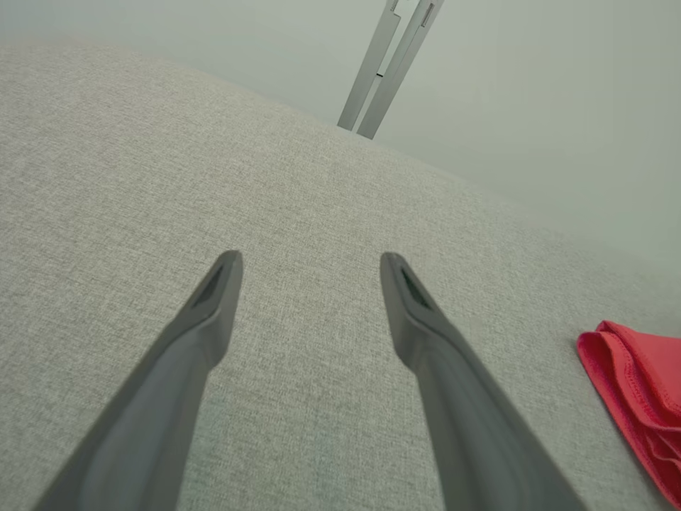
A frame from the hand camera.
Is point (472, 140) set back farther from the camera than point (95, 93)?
yes
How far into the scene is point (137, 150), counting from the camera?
8.9 inches
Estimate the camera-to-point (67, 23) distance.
22.0 inches
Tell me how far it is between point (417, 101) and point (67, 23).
26.7 inches
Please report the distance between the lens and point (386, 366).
7.5 inches
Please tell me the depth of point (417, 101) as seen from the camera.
25.8 inches
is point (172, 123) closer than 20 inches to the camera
yes
